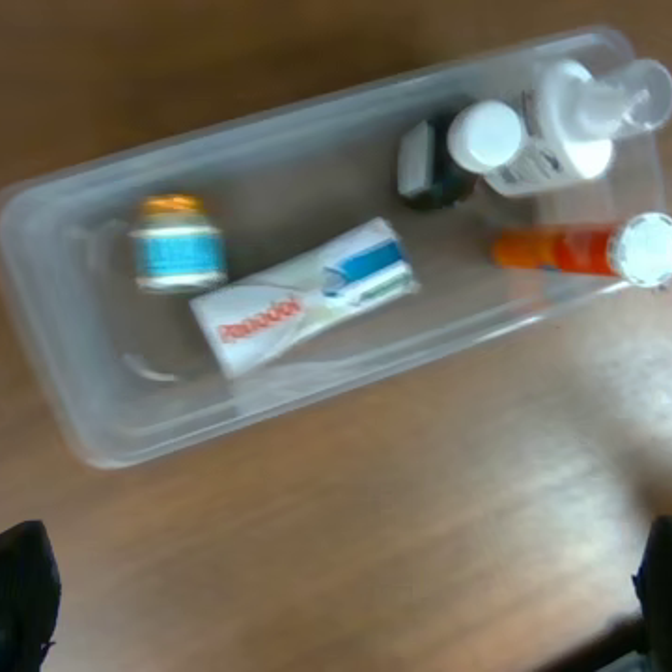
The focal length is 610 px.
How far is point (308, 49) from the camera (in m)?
0.362
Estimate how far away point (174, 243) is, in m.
0.319
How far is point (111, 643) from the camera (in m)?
0.385
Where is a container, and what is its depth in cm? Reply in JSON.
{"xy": [288, 170], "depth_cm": 36.9}
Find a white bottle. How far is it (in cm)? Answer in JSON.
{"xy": [583, 111], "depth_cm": 28.1}
